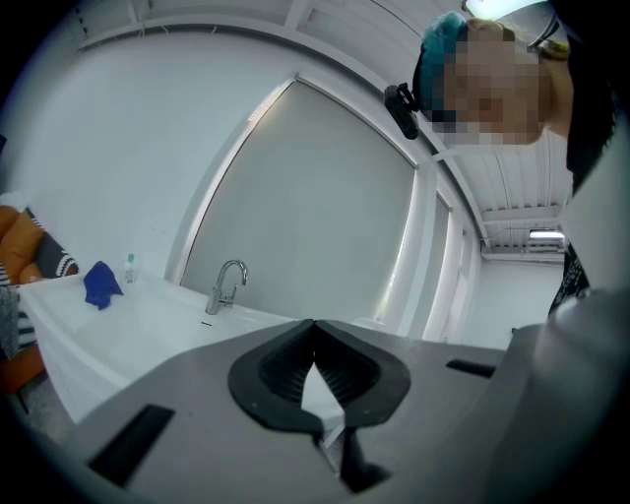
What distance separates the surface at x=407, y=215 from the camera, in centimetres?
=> 136.3
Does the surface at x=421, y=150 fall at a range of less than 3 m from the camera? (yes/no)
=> Yes.
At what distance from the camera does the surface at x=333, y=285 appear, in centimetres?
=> 102.2
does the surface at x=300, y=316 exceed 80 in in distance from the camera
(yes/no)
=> No.
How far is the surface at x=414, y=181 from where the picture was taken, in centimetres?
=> 143.8
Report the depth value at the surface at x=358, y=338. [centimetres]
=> 7.4
